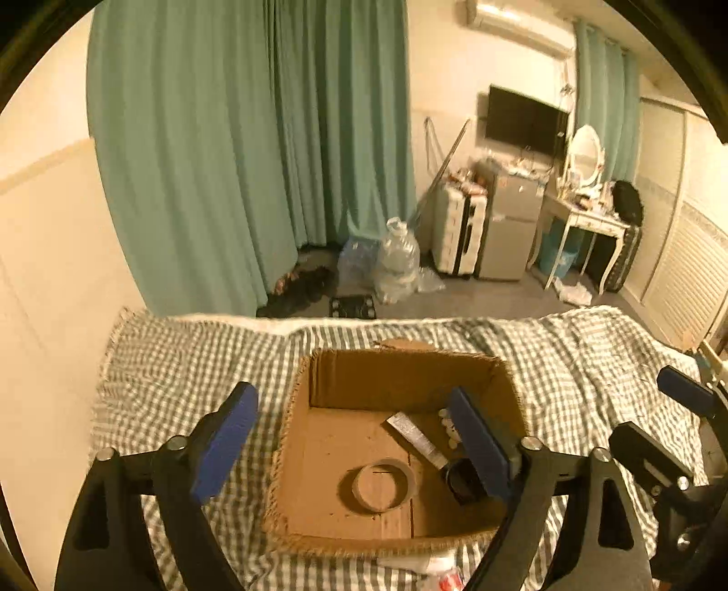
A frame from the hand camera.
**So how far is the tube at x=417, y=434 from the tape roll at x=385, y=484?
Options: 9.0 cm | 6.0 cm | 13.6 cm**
9.0 cm

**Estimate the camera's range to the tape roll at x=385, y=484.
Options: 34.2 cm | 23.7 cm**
34.2 cm

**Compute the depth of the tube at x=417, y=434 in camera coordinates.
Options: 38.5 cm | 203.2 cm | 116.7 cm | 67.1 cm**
38.5 cm

